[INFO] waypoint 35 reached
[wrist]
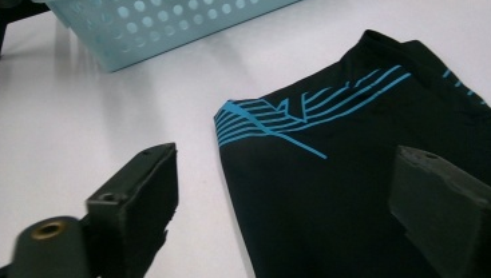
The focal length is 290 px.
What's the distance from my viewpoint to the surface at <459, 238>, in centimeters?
6.9
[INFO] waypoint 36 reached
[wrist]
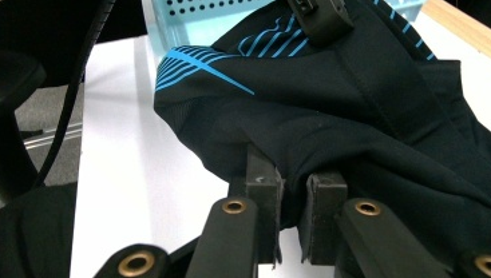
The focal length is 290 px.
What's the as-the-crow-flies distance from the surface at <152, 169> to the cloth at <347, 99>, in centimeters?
22.3
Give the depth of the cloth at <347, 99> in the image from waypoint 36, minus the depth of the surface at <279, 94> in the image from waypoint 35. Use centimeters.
-10.2
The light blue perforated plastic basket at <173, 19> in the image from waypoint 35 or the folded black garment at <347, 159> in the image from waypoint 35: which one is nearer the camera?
folded black garment
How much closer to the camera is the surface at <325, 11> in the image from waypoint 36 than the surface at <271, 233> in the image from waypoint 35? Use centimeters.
3.0
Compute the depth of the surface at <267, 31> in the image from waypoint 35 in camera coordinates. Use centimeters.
29.3
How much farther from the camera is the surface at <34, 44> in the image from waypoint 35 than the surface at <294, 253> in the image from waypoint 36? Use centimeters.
13.2
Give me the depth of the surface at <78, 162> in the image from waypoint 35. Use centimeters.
23.4
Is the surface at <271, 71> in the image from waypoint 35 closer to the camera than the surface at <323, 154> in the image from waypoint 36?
no
